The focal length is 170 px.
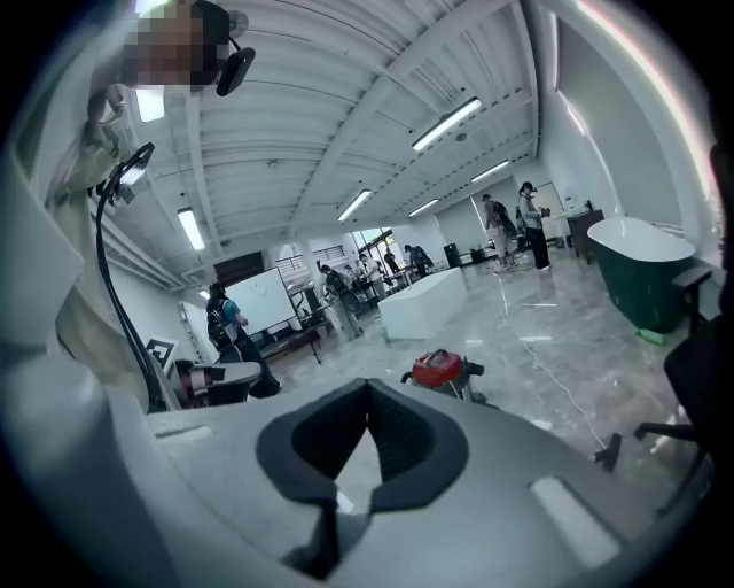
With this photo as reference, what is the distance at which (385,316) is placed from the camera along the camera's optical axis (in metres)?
2.475

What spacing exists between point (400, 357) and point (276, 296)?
7.115ft

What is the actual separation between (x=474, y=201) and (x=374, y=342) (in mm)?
5125

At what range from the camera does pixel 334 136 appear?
1863 mm

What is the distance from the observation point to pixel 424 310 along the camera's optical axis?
2.013 metres

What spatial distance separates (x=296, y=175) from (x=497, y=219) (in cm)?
407.7

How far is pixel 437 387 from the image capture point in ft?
2.413

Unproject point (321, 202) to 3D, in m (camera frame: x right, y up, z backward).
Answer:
(-1.068, 2.019, -3.557)

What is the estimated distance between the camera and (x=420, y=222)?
5.152m

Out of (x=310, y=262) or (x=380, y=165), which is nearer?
(x=380, y=165)

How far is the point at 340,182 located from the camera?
305.5 cm

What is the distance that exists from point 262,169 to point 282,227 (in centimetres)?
217.8

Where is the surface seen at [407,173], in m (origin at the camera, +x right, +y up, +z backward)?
(0.881, 2.710, -3.451)

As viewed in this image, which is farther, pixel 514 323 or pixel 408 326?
pixel 408 326

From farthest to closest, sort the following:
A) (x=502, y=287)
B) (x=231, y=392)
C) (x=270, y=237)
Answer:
(x=270, y=237) → (x=502, y=287) → (x=231, y=392)

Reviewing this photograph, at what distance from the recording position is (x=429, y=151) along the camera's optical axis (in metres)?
2.743

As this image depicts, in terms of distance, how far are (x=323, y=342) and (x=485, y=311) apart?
10.492 feet

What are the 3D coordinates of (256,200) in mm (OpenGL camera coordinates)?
(-1961, 1600, -2479)

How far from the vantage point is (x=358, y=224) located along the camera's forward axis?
486.7 centimetres

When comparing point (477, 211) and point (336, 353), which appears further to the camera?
point (477, 211)

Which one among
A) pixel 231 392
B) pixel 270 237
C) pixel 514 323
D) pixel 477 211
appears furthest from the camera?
pixel 477 211

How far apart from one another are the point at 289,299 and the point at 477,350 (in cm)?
273.7

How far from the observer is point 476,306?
234.7cm
